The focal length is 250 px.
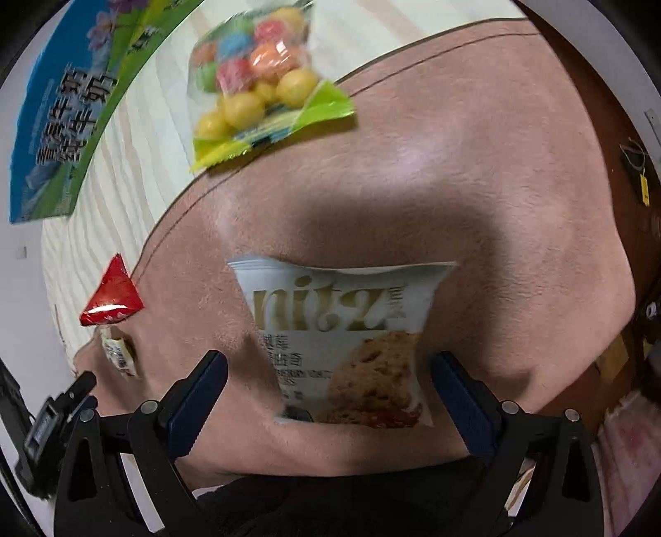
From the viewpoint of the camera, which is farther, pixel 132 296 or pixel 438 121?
pixel 132 296

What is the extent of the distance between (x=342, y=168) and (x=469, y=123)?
2.64 inches

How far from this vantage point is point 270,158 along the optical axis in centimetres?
12.3

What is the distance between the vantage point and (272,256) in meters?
0.135

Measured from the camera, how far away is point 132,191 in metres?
0.167

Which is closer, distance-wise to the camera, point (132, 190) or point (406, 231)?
point (406, 231)

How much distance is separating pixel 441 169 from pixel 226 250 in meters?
0.125

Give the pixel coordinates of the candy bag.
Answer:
(256,86)

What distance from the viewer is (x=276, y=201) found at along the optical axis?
12.7 centimetres

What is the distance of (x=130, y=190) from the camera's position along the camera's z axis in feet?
0.551

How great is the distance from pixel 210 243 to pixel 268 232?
4.5 centimetres

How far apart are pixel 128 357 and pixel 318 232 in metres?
0.264

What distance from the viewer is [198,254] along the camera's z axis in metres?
0.153

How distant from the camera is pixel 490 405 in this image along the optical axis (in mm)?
68

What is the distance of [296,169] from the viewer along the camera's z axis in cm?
12.0

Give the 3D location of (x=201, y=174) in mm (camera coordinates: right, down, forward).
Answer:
(-81, -67, 139)

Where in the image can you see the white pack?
(343, 343)

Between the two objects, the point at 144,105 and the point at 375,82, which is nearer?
the point at 375,82

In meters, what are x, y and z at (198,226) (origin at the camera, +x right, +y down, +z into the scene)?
(-0.084, -0.034, 0.148)
